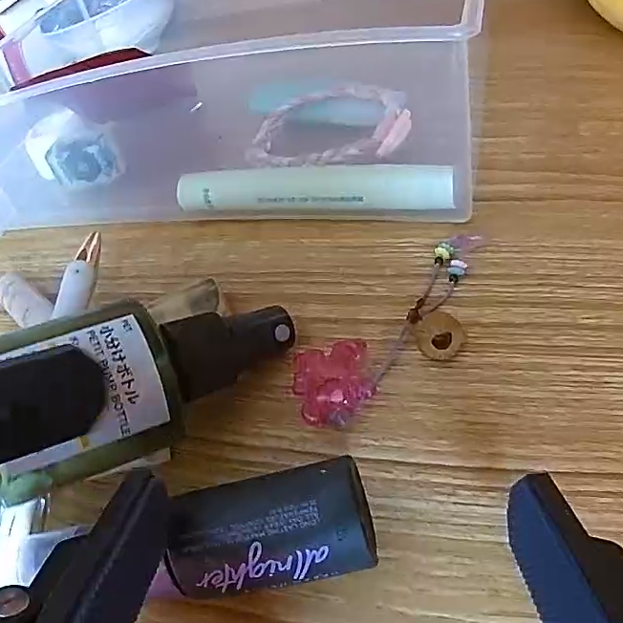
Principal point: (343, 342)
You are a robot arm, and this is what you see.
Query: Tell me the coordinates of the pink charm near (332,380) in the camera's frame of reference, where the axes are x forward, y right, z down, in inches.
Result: 6.4, 0.0, 0.5
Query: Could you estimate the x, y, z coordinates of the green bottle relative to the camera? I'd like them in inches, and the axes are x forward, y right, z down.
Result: 5.3, -1.6, 0.3
